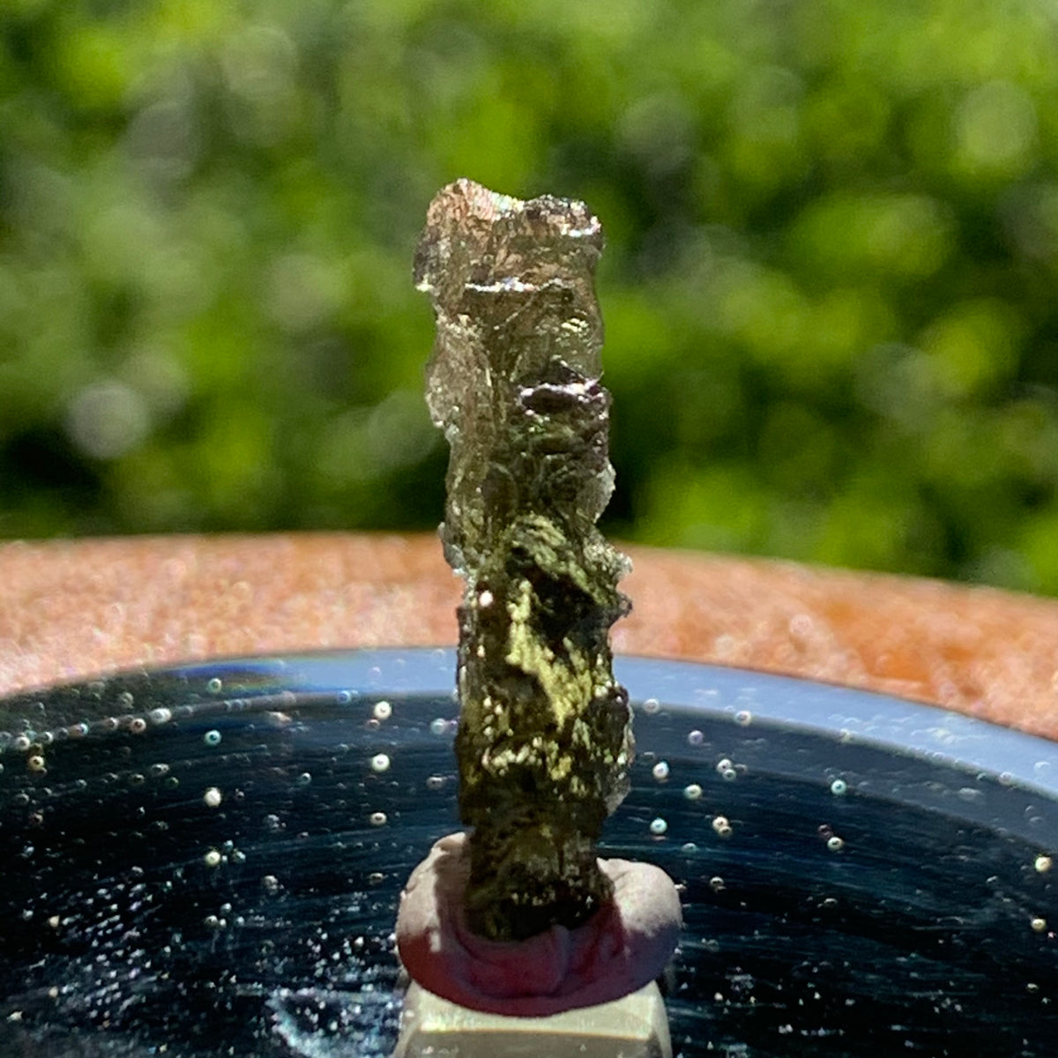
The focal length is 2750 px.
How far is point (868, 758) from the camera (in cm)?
10.6
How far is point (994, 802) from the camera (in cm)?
10.1
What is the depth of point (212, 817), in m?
0.10
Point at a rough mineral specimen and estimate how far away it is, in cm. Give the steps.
Location: (525, 550)
Endpoints: (504, 196), (547, 926)
Apparent size = sqrt((547 - 504)^2 + (926 - 196)^2) = 731 px
Physical size: about 2.2 cm
Distance = focal length * physical size / apparent size = 2750 * 2.2 / 731 = 8.3 cm
